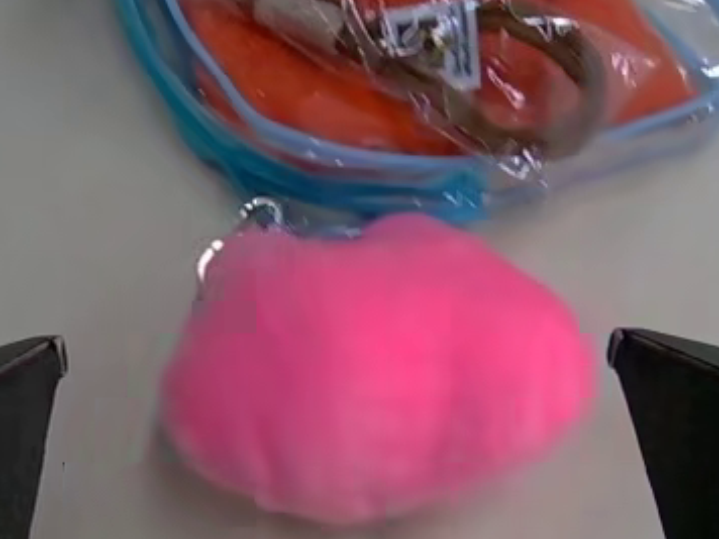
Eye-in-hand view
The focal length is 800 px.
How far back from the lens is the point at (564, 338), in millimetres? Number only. 177
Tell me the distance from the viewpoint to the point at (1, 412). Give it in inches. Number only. 3.1
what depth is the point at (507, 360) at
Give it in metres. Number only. 0.167
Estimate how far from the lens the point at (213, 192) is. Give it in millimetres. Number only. 244
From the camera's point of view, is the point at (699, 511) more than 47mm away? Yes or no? yes
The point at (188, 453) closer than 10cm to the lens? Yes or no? no
